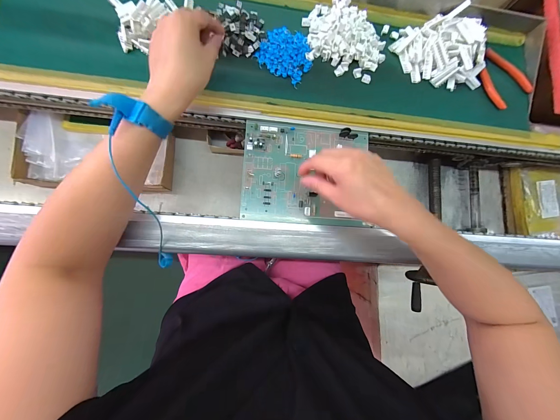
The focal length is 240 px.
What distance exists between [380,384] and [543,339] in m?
0.187

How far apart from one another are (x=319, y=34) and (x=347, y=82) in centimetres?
7.9

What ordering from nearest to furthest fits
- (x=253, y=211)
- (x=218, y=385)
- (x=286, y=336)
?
(x=218, y=385) → (x=286, y=336) → (x=253, y=211)

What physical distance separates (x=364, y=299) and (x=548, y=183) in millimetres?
464

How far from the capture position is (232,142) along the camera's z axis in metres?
0.422

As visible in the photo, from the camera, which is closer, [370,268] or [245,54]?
[245,54]

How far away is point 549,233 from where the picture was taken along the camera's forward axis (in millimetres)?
488

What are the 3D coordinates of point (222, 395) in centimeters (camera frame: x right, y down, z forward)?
(-4.6, 14.9, 19.7)

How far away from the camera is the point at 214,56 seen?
28.6 cm

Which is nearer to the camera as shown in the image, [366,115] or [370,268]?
[366,115]

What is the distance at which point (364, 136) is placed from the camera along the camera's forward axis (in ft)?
1.247

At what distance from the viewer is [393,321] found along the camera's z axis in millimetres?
588

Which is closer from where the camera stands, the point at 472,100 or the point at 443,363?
the point at 472,100

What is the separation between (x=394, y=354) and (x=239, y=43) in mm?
706

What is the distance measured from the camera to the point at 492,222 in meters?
0.506

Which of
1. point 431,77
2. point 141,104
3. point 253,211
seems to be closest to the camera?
point 141,104

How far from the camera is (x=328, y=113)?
0.362m

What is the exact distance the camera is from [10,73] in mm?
305

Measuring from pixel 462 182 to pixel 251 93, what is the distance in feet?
1.506

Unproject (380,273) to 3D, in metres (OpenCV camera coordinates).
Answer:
(0.246, 0.155, 0.600)

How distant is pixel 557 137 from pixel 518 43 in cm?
17.4

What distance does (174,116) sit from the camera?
263 mm

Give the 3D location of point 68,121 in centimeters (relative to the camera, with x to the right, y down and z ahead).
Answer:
(-33.6, -14.0, 38.7)
